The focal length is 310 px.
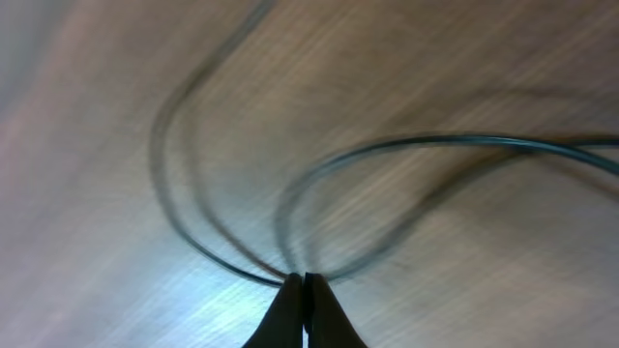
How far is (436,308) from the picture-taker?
13.7cm

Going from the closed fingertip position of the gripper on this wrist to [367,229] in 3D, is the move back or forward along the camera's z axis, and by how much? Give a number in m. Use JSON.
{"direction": "forward", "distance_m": 0.054}

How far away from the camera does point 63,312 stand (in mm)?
243

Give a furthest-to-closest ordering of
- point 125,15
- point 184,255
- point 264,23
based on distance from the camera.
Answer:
point 125,15 > point 184,255 > point 264,23

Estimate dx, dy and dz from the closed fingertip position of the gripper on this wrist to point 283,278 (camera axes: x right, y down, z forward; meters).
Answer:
(-0.012, 0.021, 0.072)

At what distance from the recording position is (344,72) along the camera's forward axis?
154mm

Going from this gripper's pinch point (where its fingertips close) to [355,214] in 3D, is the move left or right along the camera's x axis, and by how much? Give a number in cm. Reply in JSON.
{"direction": "right", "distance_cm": 2.4}

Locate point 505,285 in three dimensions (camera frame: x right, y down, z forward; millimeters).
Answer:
(81, 46, 126)

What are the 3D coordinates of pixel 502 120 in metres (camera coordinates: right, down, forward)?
(0.080, -0.022, 0.127)

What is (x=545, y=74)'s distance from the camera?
12.2 cm

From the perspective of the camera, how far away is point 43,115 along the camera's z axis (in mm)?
256

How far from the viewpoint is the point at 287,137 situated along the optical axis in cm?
16.6

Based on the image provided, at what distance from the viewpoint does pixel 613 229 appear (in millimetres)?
113

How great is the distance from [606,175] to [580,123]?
2.1 centimetres

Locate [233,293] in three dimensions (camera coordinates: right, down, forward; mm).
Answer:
(-42, 69, 180)

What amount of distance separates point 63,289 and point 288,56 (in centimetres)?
24.9

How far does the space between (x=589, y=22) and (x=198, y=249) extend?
213mm

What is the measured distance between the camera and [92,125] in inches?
9.07

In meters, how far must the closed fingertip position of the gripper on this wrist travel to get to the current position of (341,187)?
0.068

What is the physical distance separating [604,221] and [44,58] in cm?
37.3

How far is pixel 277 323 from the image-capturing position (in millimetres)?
63

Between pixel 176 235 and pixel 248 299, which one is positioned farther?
pixel 176 235

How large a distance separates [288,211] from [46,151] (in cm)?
22.3

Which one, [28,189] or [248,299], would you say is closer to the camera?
[248,299]

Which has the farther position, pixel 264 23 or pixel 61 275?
pixel 61 275

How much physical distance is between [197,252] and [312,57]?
131mm

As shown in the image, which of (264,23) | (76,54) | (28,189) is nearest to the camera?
(264,23)
